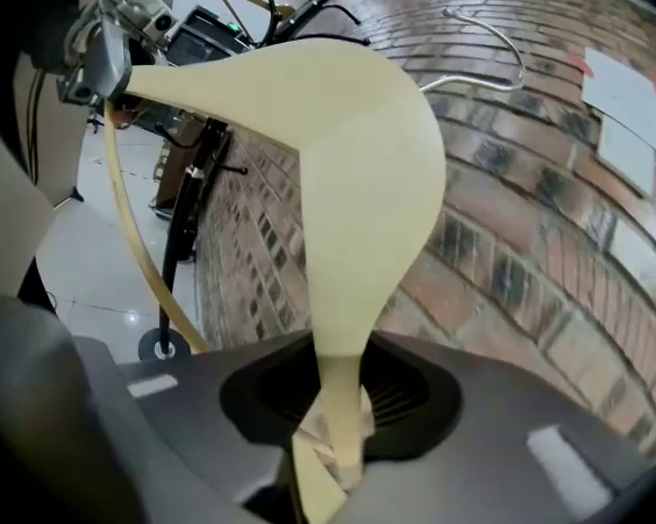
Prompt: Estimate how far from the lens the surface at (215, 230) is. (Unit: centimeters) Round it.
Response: The depth is 96 cm.

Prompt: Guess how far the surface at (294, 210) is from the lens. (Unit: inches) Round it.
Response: Roughly 16 in.

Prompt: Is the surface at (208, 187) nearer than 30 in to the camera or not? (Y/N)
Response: N.

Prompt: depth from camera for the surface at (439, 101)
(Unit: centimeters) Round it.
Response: Somewhere near 18 cm.

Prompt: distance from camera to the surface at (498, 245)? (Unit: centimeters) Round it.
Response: Approximately 14 cm.

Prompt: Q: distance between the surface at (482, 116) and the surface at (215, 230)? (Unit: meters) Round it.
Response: Close to 1.20 m.

